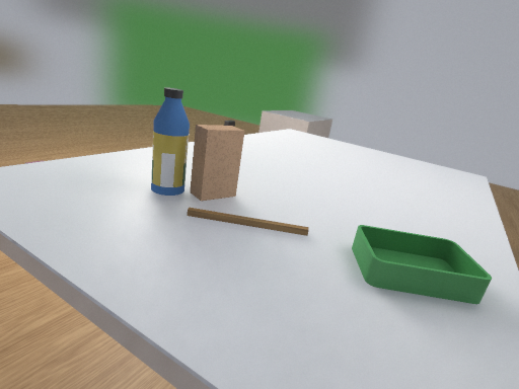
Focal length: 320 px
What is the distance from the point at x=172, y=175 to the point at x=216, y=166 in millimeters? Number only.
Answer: 76
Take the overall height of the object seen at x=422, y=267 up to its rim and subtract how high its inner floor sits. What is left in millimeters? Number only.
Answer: 32
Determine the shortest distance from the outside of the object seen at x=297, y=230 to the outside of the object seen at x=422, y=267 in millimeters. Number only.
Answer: 68
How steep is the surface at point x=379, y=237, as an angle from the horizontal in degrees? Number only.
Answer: 90
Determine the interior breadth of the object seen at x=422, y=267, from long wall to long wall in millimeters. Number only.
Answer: 94
